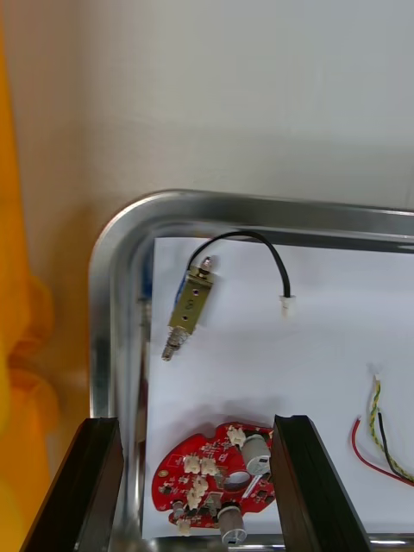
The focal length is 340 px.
Question: i need the depth for the point at [119, 293]
In cm, please. Digits only.
Answer: 15.3

Question: How far back from the lens is the point at [317, 414]? In cm, please. Digits only.
Answer: 20.9

Question: If I'm looking through this camera, how far away is the point at [131, 465]? In cm, please. Digits only.
Answer: 20.9

Question: Which one is more in the foreground, the point at [235, 280] or the point at [135, 84]?
Answer: point at [135, 84]

Question: How far does the point at [135, 84] sit from the point at [201, 72]? In cm, please. Digits only.
Answer: 3.0

